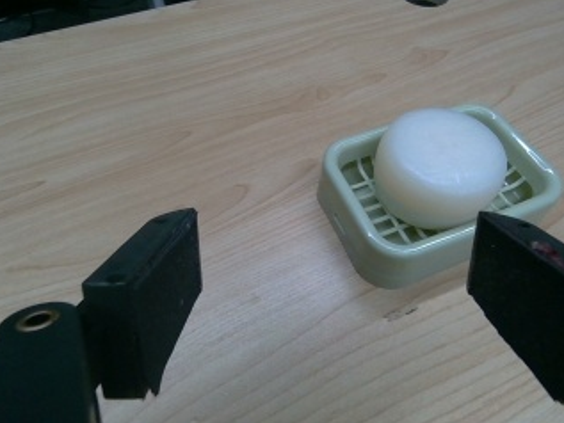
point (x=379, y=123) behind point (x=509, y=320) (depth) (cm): 19.8
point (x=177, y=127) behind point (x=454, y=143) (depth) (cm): 8.3
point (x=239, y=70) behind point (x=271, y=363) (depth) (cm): 12.8
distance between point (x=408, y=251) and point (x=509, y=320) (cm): 10.3
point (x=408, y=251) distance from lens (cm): 18.4
